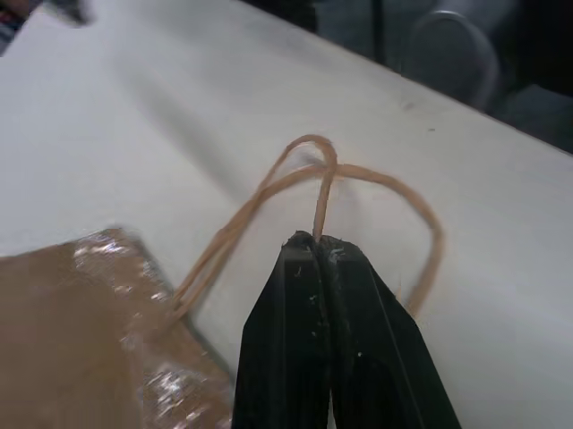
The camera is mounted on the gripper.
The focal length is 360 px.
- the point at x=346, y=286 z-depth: 69 mm.
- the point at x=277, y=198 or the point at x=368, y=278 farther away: The point at x=277, y=198.
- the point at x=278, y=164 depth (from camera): 145 mm.
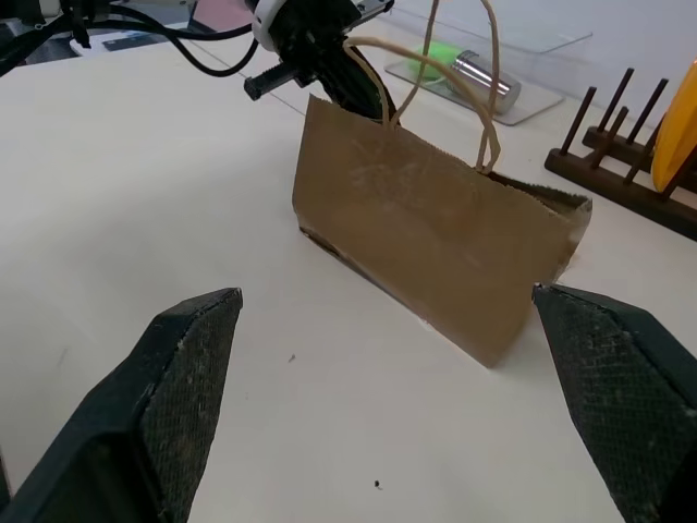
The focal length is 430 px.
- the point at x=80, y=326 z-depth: 289 mm.
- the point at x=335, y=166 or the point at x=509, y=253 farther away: The point at x=335, y=166.
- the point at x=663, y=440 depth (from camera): 62 mm.
